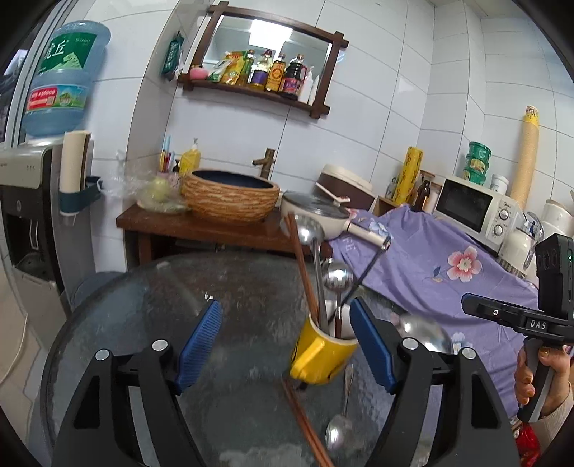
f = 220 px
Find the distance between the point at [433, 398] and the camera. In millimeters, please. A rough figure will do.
It's 255 mm away.

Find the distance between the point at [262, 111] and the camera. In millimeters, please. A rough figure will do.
It's 949 mm away.

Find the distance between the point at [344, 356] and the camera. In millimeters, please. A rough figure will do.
It's 253 mm away.

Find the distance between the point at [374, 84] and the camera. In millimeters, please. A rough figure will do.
It's 981 mm away.

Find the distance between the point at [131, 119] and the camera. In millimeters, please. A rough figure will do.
It's 503 mm away.

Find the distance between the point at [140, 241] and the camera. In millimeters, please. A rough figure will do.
It's 647 mm away.

